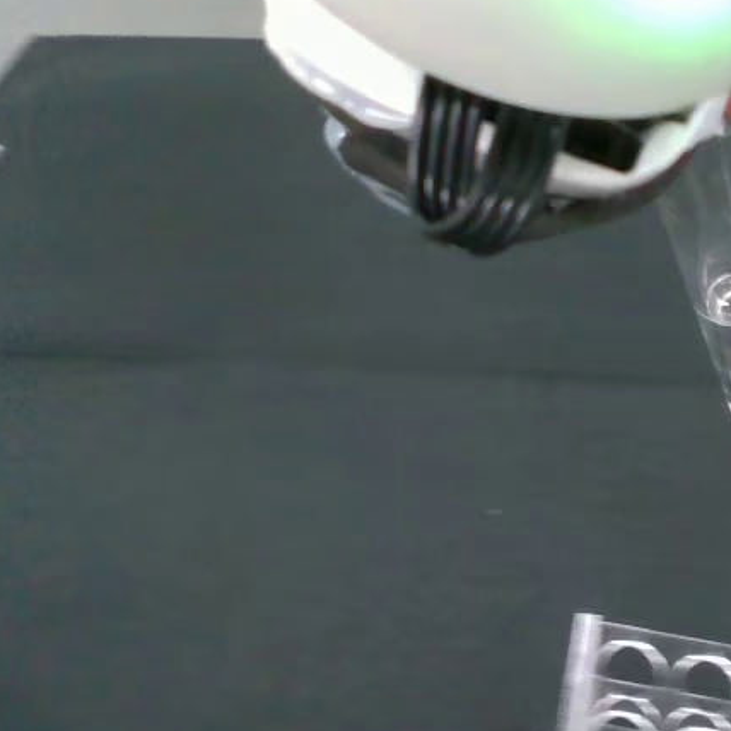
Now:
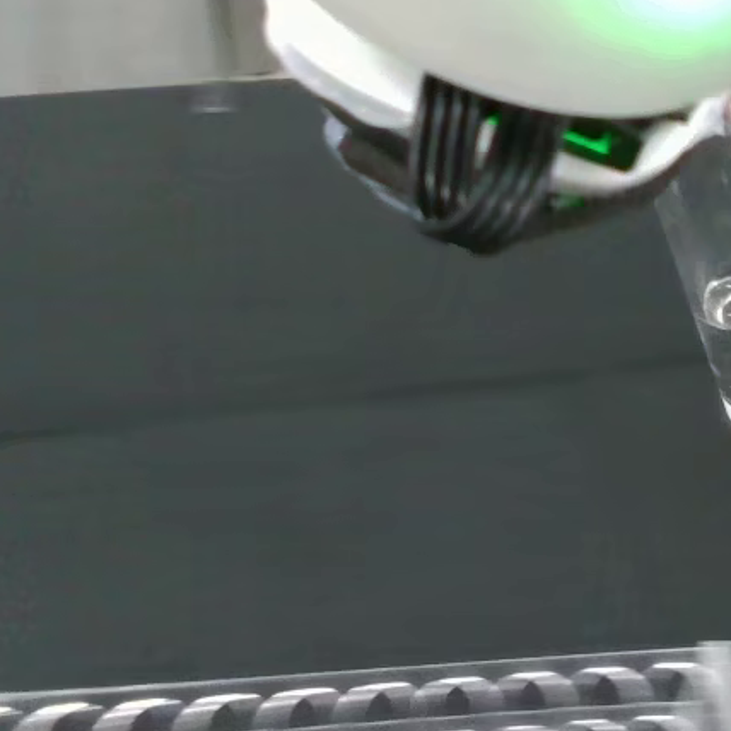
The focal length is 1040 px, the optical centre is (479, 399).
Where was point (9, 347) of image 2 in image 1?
[557, 290]
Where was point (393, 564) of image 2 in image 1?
out of view
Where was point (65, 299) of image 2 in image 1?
[606, 251]
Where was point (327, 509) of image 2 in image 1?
out of view
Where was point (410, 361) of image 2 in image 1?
out of view
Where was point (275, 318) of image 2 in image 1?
out of view
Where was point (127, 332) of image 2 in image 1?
[665, 291]
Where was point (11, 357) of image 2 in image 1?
[559, 300]
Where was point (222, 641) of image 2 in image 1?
out of view
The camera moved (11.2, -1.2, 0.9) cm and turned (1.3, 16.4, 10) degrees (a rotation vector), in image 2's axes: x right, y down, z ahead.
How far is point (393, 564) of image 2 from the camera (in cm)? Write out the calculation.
Match in image 1: out of view, so can't triangulate
Depth by eye ~ 44.7 cm
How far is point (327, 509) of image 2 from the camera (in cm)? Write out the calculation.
Match in image 1: out of view, so can't triangulate
Depth by eye ~ 46.7 cm
